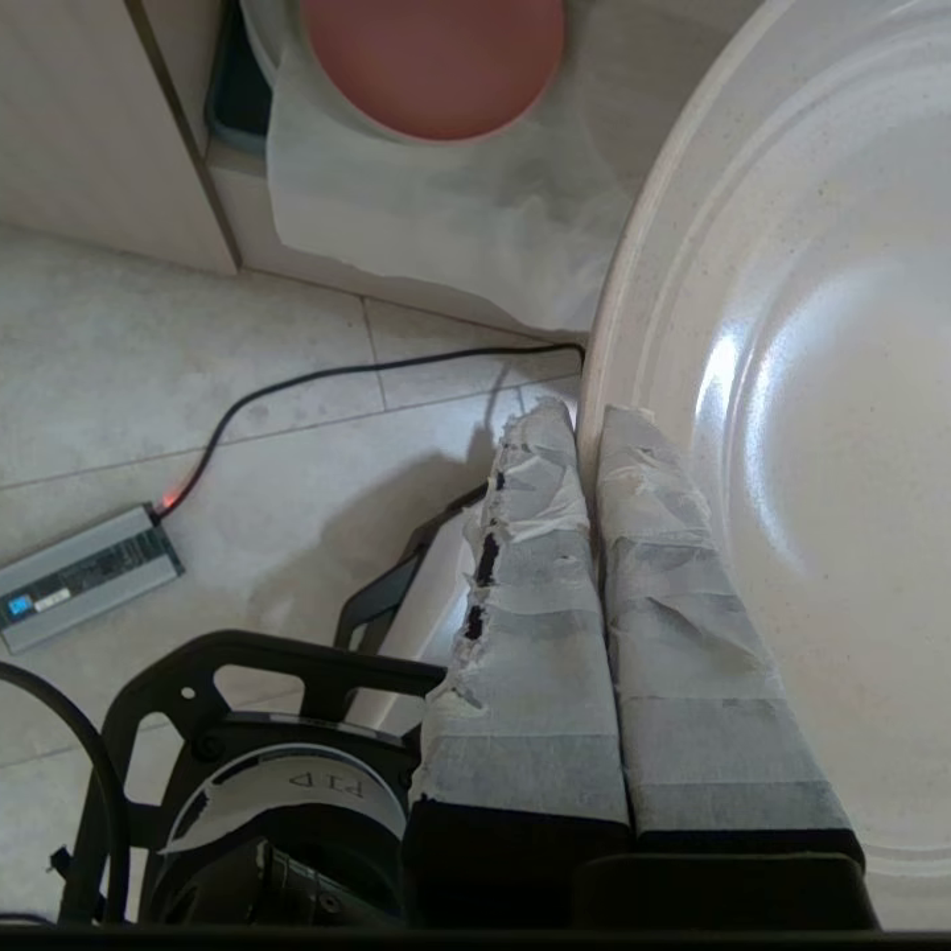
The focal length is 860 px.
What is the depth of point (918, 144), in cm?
15.9
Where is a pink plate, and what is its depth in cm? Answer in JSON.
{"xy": [433, 58], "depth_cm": 66.0}
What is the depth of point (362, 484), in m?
1.16
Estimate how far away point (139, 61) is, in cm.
46.7
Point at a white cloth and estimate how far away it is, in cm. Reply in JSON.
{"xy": [457, 210], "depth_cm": 69.7}
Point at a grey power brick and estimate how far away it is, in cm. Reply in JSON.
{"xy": [79, 576], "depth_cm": 104.8}
